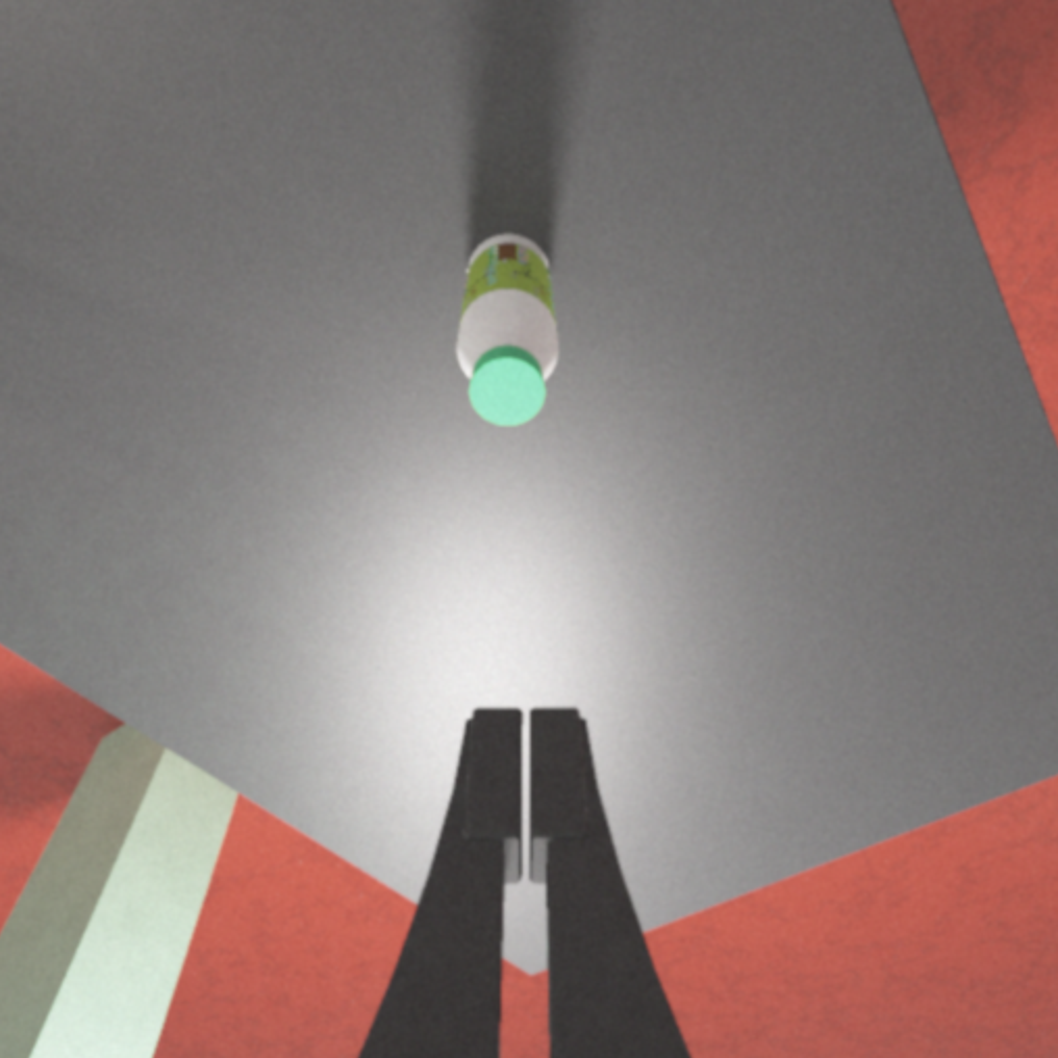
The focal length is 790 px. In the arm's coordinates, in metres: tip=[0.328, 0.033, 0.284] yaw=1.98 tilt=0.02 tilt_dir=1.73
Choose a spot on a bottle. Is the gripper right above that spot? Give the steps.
Bottle: at (507, 330)
Going straight down, the gripper lands at: (517, 184)
Gap right in the picture ≈ -0.004 m
Gap up in the picture ≈ -0.032 m
Picture right, in the arm's axes = (cos(yaw), sin(yaw)) = (cos(1.98), sin(1.98)) = (-0.398, 0.917)
Picture up, in the arm's axes = (-sin(yaw), cos(yaw)) = (-0.917, -0.398)
Move = gap right * picture right + gap up * picture up = -0.004 * (-0.398, 0.917) + (-0.032) * (-0.917, -0.398) = (0.031, 0.009) m
New position = tip + move = (0.328, 0.033) + (0.031, 0.009) = (0.359, 0.042) m
Distance to move = sqrt(0.031^2 + 0.009^2) = 0.032 m
Lined up (within 0.02 m)? 0.032 >= 0.02, so no
